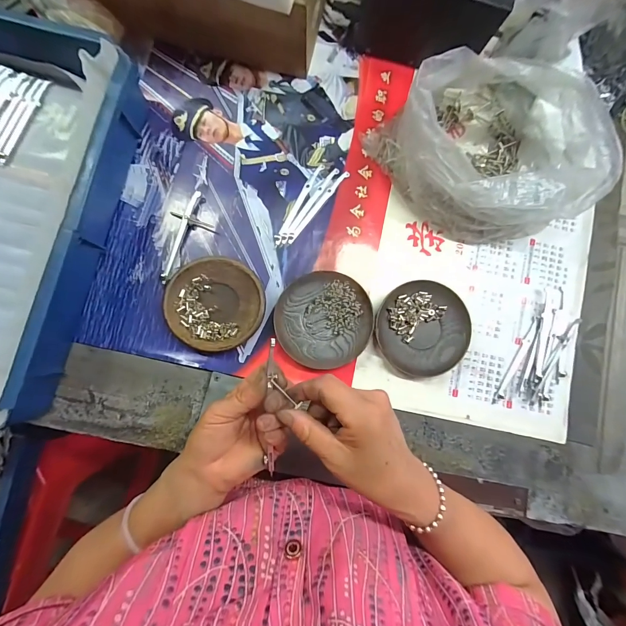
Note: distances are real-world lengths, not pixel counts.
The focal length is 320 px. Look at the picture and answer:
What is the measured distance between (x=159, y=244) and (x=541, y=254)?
495 mm

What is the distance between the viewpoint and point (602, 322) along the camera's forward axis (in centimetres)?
40.9

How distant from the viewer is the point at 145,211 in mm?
411

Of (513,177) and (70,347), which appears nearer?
(513,177)

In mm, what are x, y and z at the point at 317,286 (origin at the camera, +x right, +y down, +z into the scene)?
(7, -33, 397)

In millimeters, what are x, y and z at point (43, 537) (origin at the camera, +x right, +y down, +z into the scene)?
(-452, 378, 559)

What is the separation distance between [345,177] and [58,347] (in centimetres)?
39.3

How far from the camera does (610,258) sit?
419mm

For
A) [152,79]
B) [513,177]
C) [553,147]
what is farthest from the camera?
[152,79]

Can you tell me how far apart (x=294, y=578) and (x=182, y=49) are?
0.602 m

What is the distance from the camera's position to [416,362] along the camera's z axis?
0.391m

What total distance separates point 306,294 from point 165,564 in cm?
27.9

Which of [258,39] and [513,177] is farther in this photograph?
[258,39]

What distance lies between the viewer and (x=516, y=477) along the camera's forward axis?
15.12 inches

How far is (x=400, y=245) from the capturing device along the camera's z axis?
416 millimetres

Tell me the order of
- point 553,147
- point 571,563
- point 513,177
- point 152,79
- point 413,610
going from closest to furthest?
point 413,610
point 513,177
point 553,147
point 152,79
point 571,563

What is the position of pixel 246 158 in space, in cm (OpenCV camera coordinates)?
(-8.5, -20.0, 42.1)

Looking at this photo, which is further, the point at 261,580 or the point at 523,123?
the point at 523,123

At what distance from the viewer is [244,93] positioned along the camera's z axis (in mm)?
426

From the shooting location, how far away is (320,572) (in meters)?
0.244

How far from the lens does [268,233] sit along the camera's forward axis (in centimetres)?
41.3

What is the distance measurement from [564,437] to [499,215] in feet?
0.933

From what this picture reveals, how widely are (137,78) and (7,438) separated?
52.6cm
